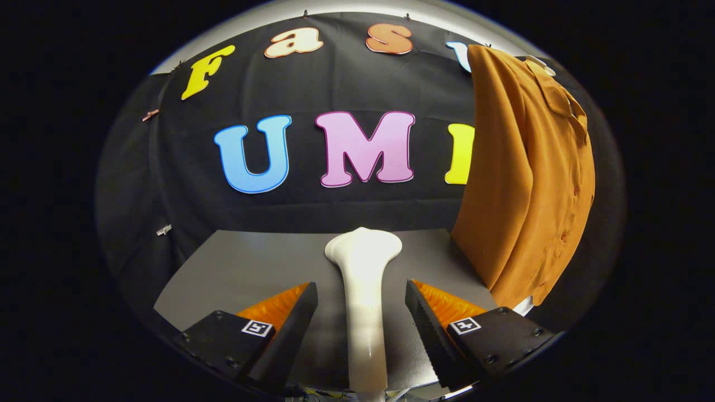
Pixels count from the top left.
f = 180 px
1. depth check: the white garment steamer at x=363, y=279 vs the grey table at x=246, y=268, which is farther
grey table
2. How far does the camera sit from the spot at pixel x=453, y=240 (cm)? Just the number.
31
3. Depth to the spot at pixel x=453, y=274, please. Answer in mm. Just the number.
235
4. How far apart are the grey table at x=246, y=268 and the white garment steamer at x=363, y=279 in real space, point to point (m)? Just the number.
0.20
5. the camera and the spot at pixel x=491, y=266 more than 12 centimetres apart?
yes
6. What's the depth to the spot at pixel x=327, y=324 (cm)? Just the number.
17
